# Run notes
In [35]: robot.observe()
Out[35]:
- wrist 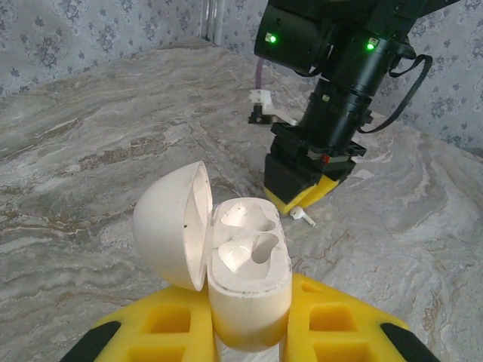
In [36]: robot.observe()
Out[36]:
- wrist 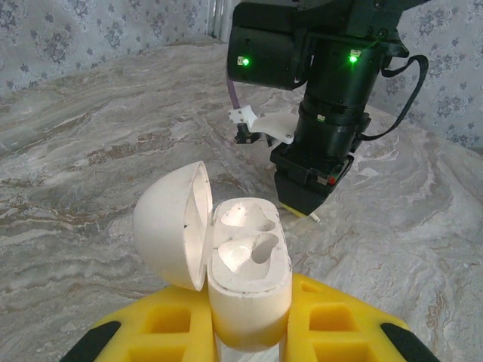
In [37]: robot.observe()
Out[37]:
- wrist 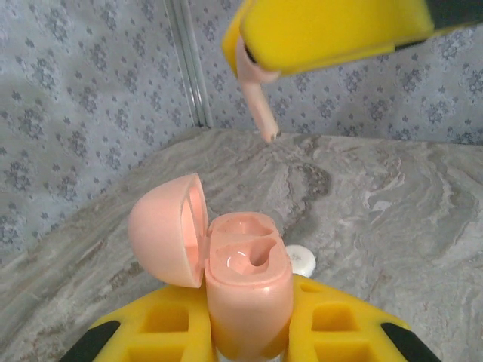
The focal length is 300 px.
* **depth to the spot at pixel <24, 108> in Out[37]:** 47 centimetres
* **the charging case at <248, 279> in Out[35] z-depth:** 7 centimetres
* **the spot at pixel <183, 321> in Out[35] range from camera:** 7 centimetres
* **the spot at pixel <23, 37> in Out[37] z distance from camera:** 46 centimetres
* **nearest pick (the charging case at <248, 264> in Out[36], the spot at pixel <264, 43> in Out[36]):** the charging case at <248, 264> in Out[36]
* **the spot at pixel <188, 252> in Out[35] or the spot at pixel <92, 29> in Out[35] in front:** the spot at pixel <188, 252> in Out[35]
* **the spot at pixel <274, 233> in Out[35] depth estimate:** 8 centimetres
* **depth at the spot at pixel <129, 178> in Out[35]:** 36 centimetres
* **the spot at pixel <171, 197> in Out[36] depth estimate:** 7 centimetres
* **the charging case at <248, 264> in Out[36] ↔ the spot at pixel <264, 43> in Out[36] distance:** 21 centimetres
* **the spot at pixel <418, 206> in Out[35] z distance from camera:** 42 centimetres
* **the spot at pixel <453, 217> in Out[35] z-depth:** 42 centimetres
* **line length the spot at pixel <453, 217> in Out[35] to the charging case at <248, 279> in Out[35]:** 46 centimetres
